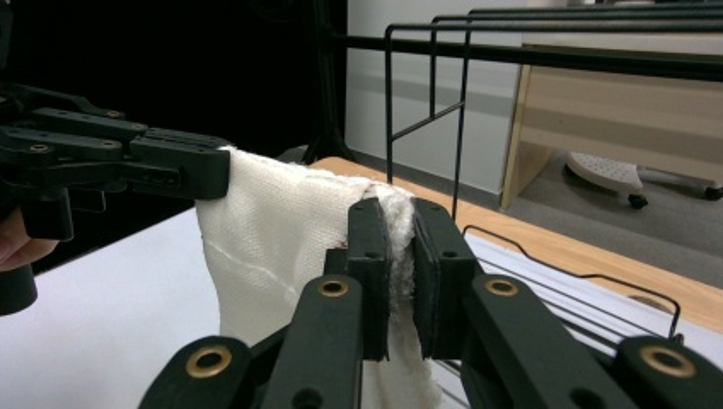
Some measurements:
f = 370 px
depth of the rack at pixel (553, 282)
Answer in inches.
Close to 15.4 inches.

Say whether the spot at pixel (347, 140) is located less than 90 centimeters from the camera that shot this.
no

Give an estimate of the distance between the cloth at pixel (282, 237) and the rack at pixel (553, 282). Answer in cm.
It comes to 34.3 centimeters.

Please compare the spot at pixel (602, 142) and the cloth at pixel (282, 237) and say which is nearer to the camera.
The cloth at pixel (282, 237) sits closer.

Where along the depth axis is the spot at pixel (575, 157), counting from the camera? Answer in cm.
Roughly 173.1 centimeters.

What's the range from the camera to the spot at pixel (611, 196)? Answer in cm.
Somewhere near 163.7 centimeters.

